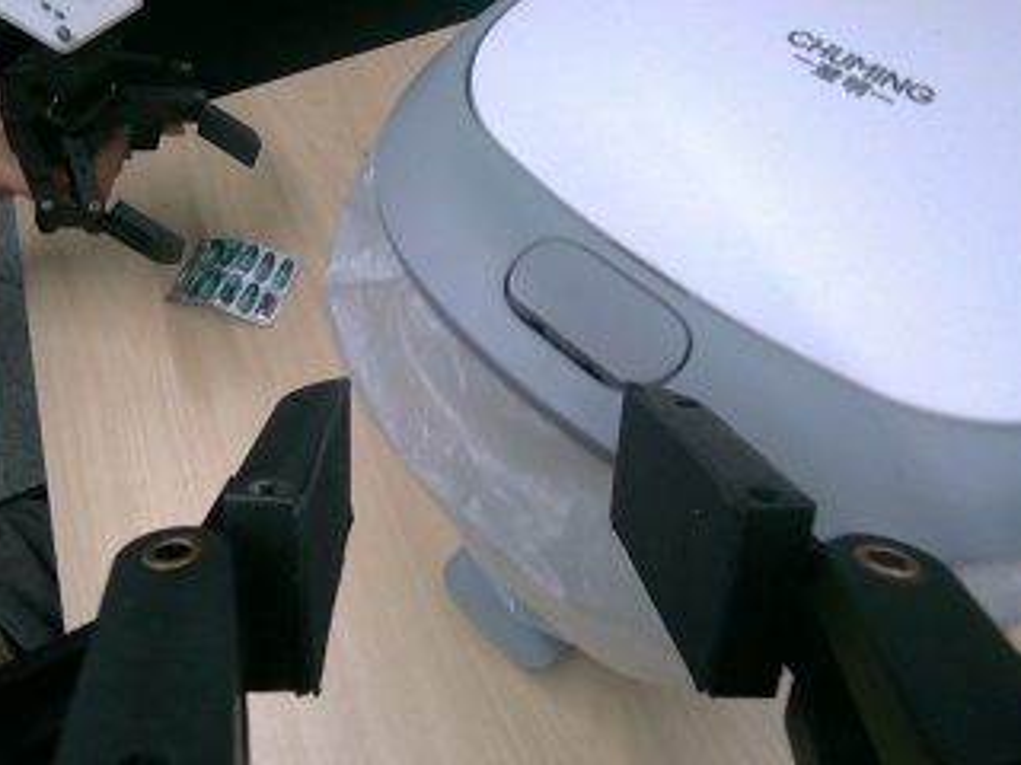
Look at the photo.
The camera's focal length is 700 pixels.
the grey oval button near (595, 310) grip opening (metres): 0.021
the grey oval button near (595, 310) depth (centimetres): 14.4
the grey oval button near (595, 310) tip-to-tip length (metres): 0.039
